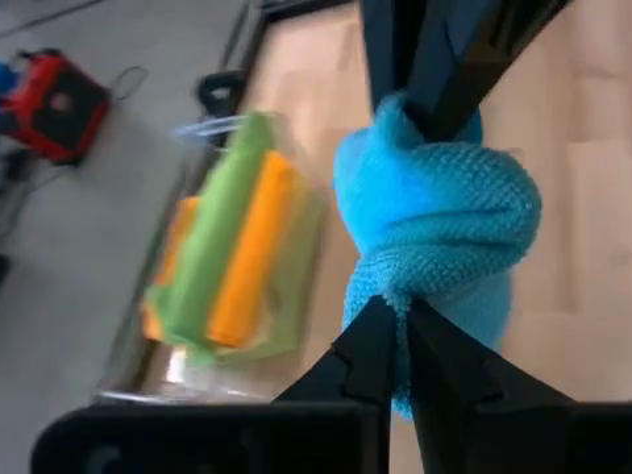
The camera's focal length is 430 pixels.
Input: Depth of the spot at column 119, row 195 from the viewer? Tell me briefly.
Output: From the lens, the spot at column 119, row 195 is about 215.8 cm away.
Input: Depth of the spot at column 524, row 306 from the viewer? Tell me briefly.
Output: From the lens, the spot at column 524, row 306 is about 31.6 cm away.
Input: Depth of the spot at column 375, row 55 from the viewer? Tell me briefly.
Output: From the lens, the spot at column 375, row 55 is about 10.9 cm away.
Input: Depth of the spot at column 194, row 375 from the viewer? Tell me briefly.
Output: From the lens, the spot at column 194, row 375 is about 43.5 cm away.
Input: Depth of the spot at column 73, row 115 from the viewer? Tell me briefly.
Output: From the lens, the spot at column 73, row 115 is about 235.8 cm away.
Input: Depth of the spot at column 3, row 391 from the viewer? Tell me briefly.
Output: From the lens, the spot at column 3, row 391 is about 190.1 cm away.
